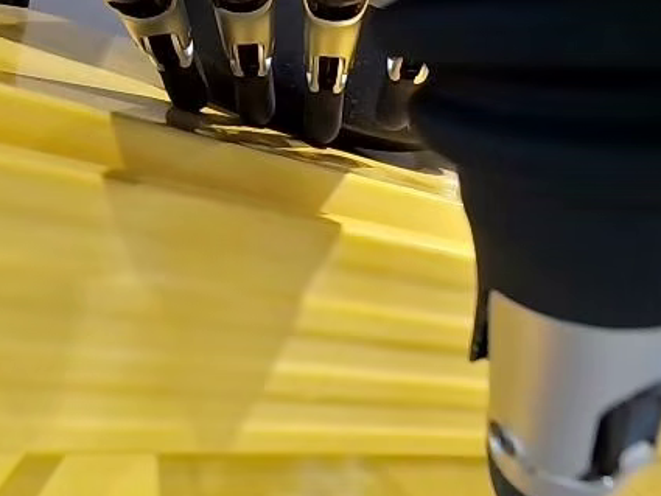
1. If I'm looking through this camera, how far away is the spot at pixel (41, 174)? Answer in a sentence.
The depth is 8.1 cm.
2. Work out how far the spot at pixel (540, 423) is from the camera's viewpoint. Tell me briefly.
Depth: 7.2 cm.
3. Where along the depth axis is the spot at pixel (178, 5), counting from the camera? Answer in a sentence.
That's 13.4 cm.
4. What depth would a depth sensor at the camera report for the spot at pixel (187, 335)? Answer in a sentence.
It's roughly 9.8 cm from the lens.
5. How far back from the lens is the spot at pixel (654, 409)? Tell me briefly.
Estimated at 7.1 cm.
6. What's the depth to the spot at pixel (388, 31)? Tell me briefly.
About 6.3 cm from the camera.
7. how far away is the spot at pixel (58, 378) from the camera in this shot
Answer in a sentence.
It's roughly 9.5 cm from the lens.
